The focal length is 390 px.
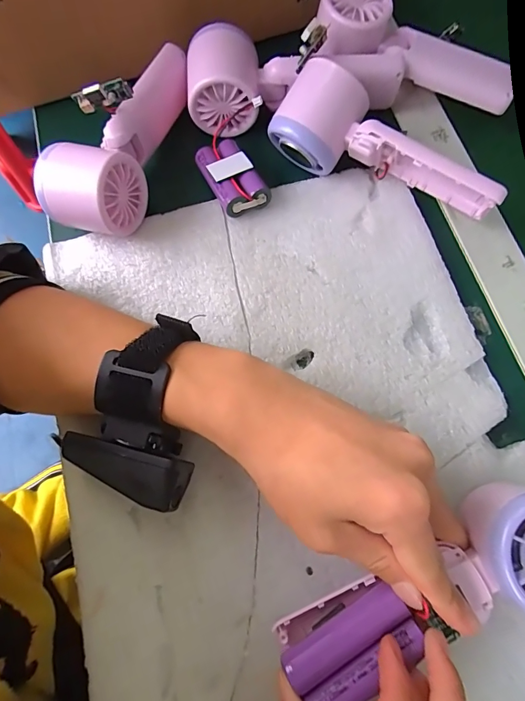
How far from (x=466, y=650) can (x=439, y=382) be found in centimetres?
14.8

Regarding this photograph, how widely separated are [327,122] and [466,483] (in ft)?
0.852

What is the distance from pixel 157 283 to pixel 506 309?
0.820 ft

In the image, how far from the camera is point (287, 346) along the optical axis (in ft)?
0.862

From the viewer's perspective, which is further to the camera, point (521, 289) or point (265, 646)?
point (521, 289)

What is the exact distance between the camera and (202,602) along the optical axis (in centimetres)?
21.8

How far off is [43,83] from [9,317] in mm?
236

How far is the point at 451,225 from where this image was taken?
292 millimetres

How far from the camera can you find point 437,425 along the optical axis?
9.53 inches

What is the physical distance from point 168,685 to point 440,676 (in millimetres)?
138

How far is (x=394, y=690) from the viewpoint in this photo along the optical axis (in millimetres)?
161

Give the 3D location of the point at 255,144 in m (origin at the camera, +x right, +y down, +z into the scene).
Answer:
(-0.006, -0.173, 0.326)

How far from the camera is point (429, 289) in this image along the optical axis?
10.63 inches

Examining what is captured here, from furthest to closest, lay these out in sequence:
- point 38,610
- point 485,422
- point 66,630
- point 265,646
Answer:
1. point 66,630
2. point 38,610
3. point 485,422
4. point 265,646

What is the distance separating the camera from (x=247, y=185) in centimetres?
29.3

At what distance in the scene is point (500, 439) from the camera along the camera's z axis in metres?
0.249

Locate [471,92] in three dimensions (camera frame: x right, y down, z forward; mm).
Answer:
(166, -204, 306)

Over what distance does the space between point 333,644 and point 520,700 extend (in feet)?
0.361

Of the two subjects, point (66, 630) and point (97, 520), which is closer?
point (97, 520)

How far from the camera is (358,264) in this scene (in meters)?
0.277

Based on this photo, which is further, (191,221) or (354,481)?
(191,221)

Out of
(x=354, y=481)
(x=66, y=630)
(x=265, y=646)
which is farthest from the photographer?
(x=66, y=630)

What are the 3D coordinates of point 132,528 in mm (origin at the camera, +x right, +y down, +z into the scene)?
(-78, 107, 232)
